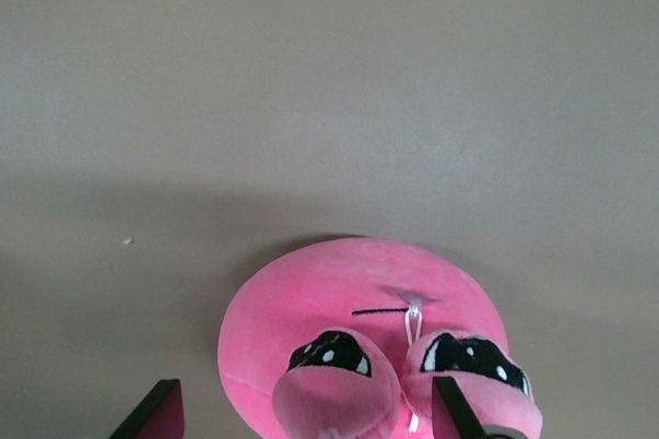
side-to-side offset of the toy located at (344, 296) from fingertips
0.016 metres right
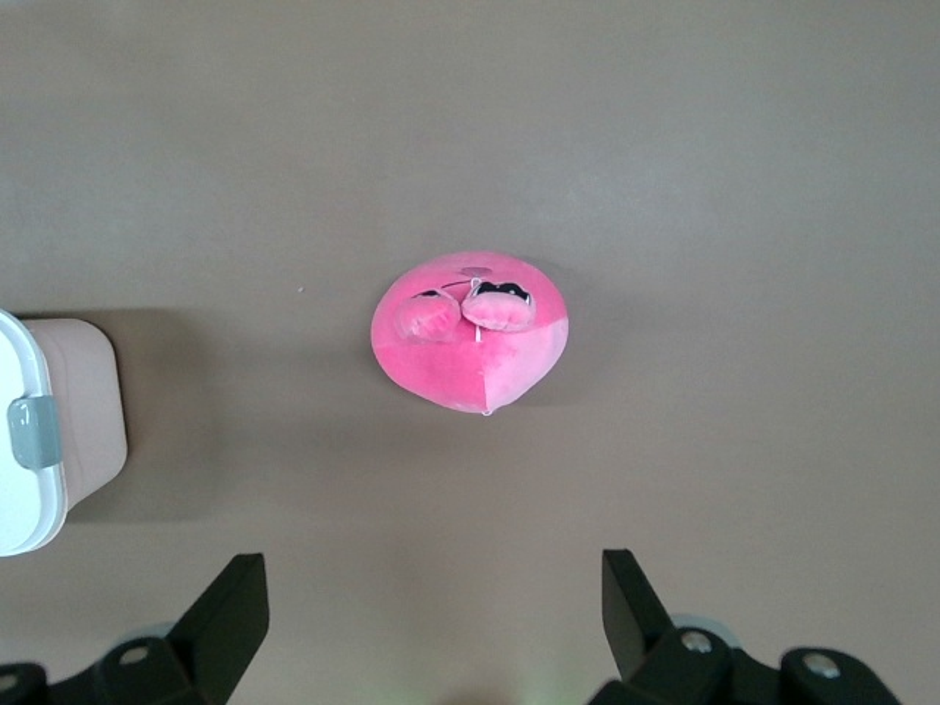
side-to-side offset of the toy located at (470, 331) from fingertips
0.012 metres right
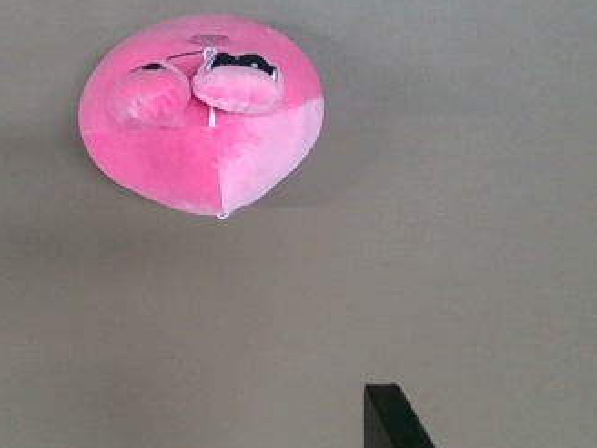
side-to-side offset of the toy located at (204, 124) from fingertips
0.014 metres right
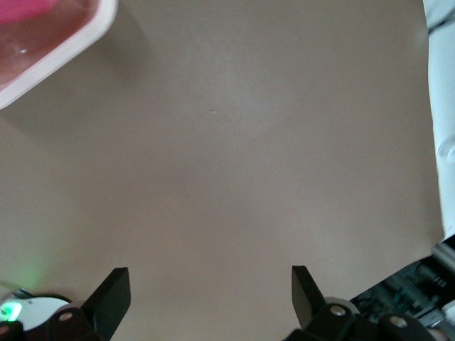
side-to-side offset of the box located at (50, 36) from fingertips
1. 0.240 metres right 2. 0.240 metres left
2
